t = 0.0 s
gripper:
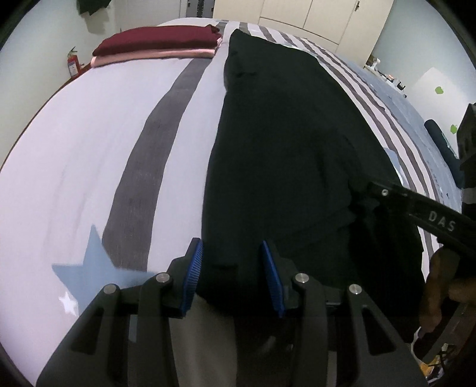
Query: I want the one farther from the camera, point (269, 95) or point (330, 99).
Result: point (330, 99)
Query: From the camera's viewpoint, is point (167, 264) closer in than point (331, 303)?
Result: no
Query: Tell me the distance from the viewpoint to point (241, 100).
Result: 7.7 in
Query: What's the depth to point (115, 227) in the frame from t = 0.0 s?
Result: 4.9 in
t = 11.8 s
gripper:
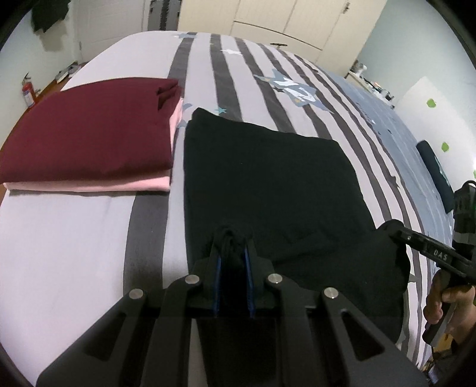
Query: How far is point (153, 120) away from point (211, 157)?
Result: 3.2 in
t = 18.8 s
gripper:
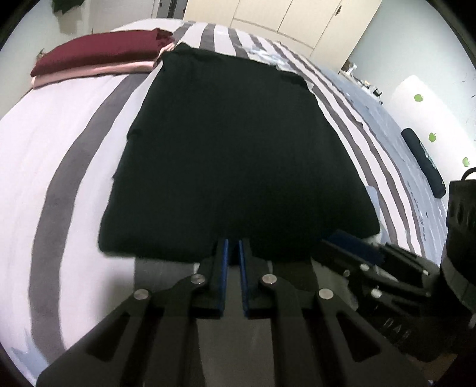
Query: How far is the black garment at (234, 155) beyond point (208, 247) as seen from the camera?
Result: 1.7 in
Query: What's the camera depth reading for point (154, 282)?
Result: 4.5 in
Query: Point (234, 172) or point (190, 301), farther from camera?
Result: point (234, 172)
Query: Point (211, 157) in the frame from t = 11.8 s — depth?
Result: 8.6 in
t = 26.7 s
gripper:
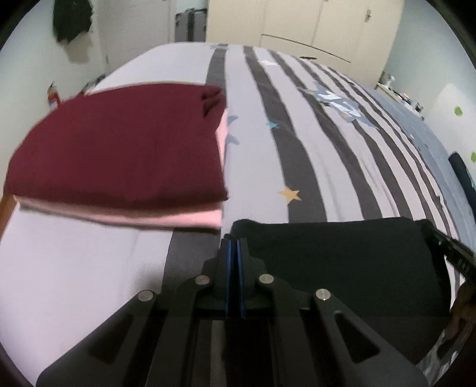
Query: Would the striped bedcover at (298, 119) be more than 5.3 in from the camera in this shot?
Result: yes
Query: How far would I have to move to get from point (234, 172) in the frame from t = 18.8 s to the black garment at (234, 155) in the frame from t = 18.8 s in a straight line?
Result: 0.8 in
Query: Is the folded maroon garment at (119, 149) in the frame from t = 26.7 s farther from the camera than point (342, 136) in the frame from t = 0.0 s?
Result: no
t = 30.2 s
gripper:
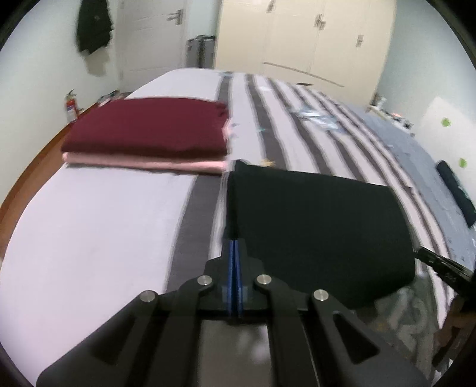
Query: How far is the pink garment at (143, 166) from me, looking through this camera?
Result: 9.4 in
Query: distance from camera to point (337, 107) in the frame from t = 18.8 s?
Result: 17.3 in
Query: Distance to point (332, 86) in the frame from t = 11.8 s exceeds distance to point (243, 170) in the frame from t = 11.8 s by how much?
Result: 13.9 in
